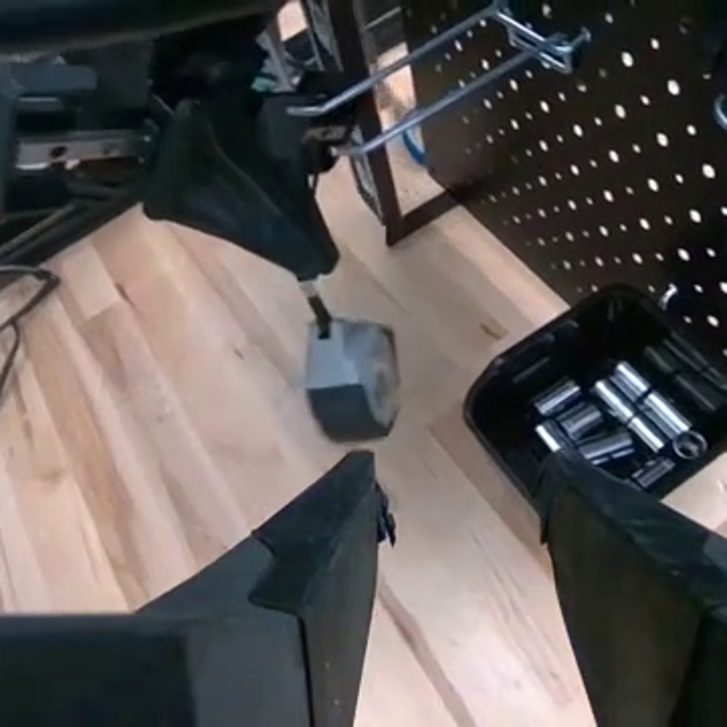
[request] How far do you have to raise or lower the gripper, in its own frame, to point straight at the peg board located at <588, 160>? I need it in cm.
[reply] Up 3.5 cm.
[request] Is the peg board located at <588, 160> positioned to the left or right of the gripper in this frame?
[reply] Right.
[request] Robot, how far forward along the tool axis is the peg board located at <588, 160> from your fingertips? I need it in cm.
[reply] 26.6 cm.
